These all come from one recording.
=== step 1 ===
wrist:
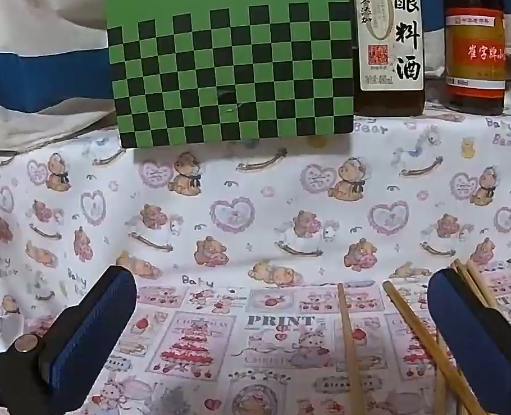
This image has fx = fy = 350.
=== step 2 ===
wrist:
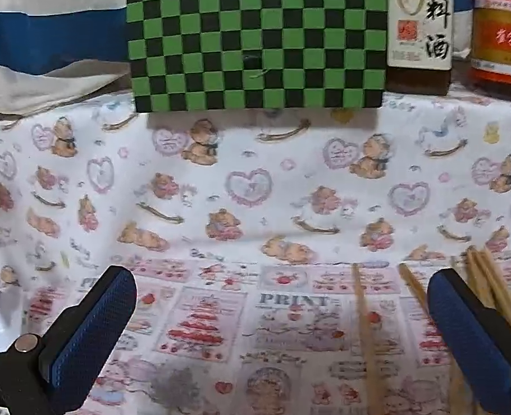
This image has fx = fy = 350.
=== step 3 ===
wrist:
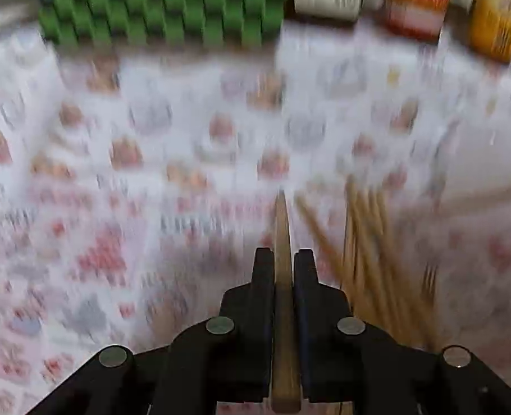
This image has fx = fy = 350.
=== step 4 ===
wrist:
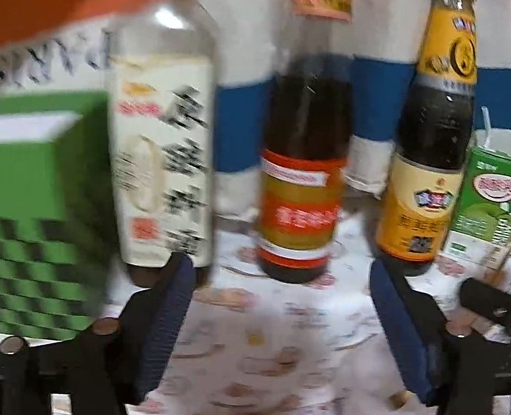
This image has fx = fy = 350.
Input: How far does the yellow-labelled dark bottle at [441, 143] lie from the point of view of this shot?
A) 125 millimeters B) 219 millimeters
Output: B
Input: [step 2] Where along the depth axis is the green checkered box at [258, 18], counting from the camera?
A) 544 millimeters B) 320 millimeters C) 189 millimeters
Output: C
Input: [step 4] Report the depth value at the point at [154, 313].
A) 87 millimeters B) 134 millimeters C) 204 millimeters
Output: A
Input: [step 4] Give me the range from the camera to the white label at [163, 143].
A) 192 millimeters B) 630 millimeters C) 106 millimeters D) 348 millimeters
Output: A
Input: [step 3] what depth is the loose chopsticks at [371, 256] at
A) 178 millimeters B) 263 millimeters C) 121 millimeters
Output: B
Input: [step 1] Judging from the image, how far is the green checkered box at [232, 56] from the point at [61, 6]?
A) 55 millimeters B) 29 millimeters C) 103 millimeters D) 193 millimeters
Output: D
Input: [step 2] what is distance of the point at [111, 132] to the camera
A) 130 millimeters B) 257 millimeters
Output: B
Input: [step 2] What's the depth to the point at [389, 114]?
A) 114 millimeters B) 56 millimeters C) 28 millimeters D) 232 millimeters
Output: D
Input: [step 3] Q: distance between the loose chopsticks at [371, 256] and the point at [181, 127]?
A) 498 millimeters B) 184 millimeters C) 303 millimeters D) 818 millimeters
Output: B
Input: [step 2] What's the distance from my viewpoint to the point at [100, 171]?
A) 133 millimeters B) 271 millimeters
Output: B
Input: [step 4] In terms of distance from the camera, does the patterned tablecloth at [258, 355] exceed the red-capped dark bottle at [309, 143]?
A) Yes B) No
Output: A
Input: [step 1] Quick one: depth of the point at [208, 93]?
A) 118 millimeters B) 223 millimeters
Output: B
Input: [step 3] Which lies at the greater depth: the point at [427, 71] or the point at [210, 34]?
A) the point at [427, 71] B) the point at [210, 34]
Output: A
